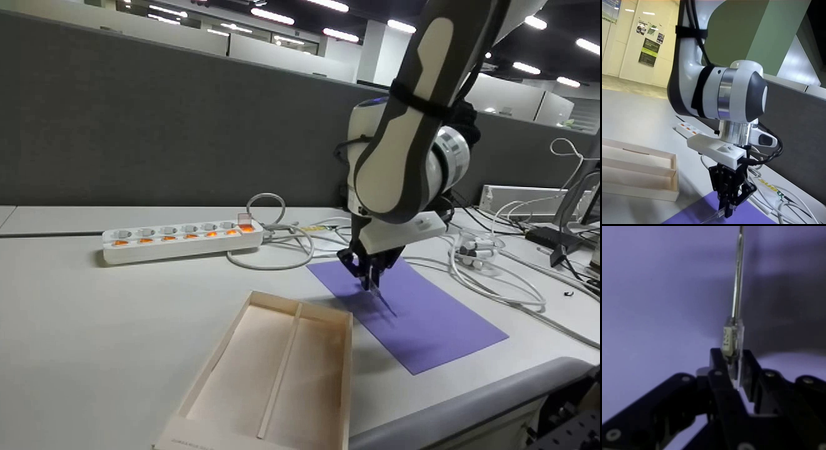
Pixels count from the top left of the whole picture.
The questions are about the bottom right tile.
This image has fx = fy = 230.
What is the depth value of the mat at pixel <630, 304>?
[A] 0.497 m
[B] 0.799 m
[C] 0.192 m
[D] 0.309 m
C
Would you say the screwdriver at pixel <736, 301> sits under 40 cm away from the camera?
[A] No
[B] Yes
B
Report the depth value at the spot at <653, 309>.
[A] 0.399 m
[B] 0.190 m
B
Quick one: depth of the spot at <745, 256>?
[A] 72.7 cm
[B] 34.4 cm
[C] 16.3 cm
C
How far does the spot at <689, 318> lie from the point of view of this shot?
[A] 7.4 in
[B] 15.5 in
A
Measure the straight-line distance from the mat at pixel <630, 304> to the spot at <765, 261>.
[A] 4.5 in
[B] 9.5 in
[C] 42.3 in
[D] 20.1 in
A
